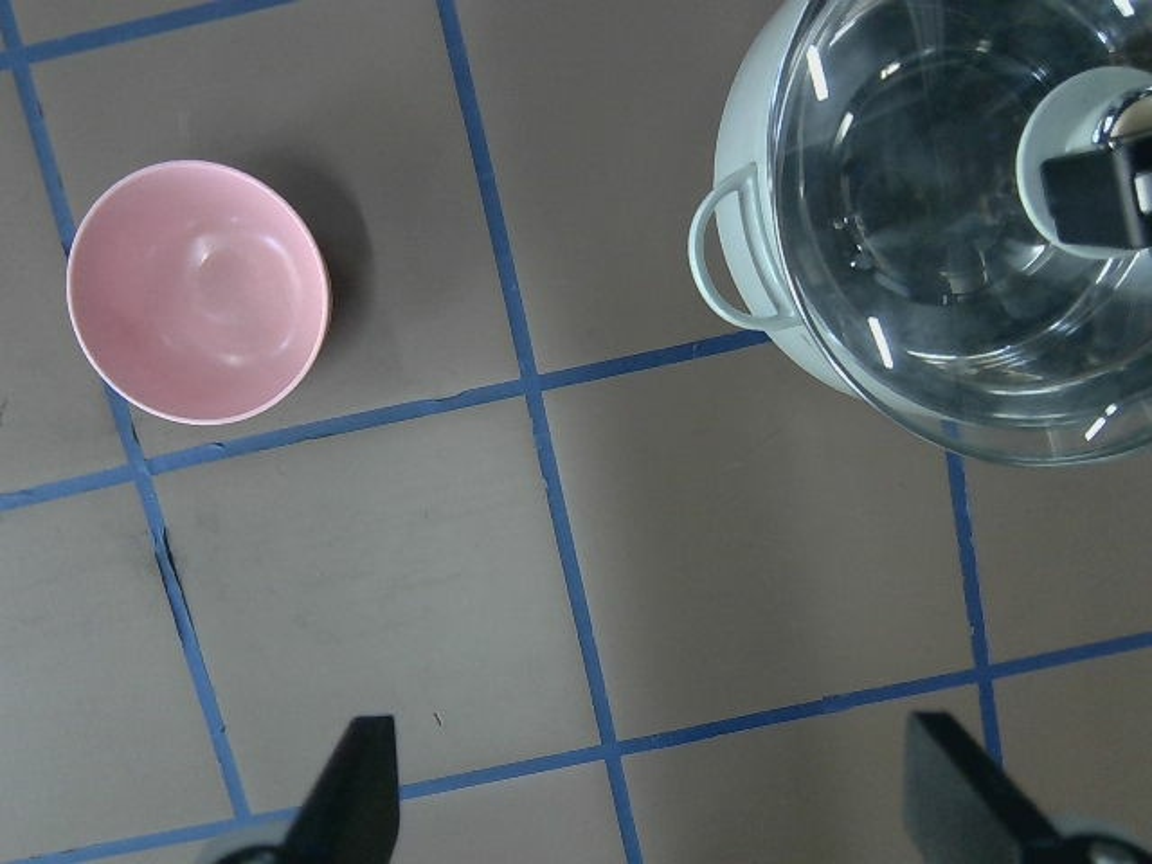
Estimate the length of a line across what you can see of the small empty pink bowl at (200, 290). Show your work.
Physical span ≈ 13.5 cm
Opposite edges: (198, 161), (198, 423)
Span in the image = 423 - 161 = 262 px
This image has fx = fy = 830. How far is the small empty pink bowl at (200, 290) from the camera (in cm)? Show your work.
Depth = focal length × physical span / span in the image = 830 × 13.5 / 262 = 42.8 cm
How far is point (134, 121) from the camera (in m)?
0.47
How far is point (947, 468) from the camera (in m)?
0.50
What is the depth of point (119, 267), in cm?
44.7
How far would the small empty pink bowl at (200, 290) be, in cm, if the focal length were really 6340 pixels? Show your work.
Depth = focal length × physical span / span in the image = 6340 × 13.5 / 262 = 326.7 cm
